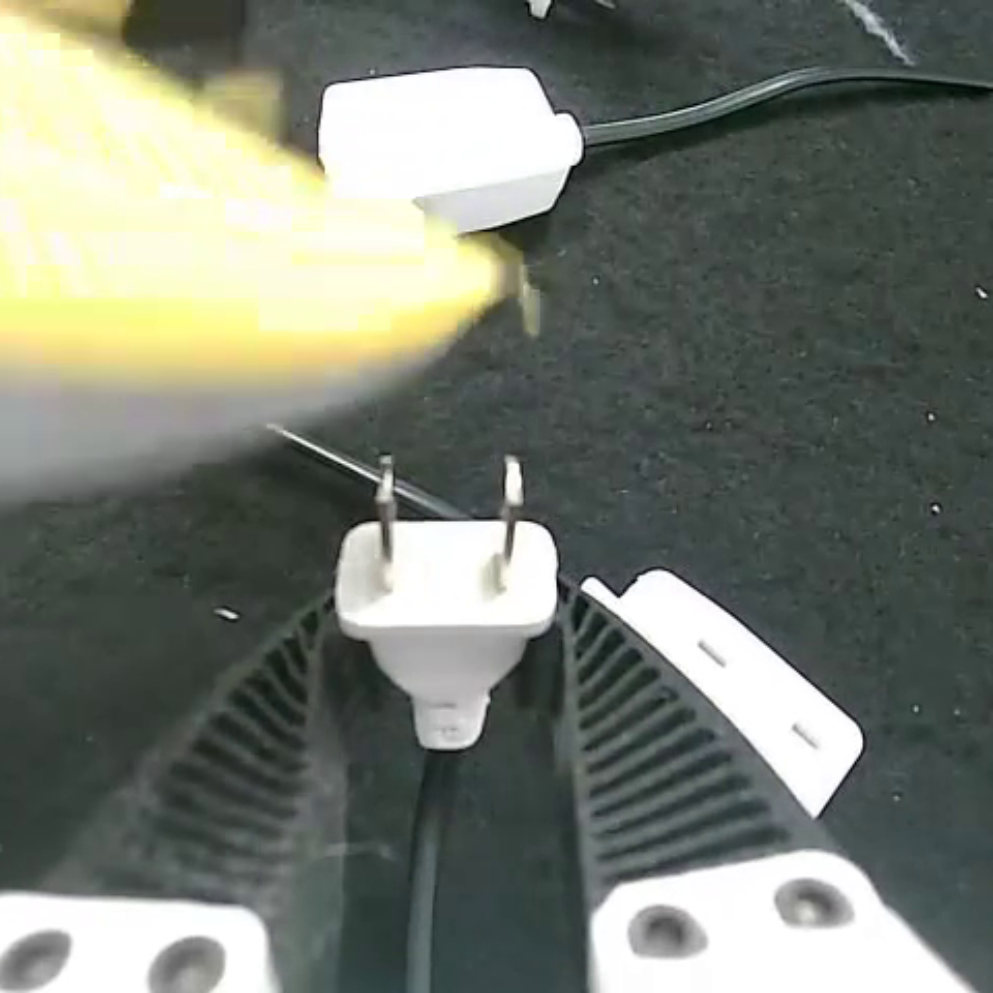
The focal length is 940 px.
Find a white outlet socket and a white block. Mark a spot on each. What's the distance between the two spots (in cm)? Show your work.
White outlet socket: at (445, 141), depth ≈ 19.3 cm
White block: at (731, 685), depth ≈ 17.0 cm
Offset in the image plane ≈ 11.9 cm
Depth offset = 19.3 - 17.0 = 2.3 cm
Total distance = sqrt(offset in the image plane^2 + depth offset^2) = sqrt(11.9^2 + 2.3^2) = 12.1 cm
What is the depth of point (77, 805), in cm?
16.0
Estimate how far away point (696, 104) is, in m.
0.235
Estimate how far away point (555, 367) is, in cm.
20.5
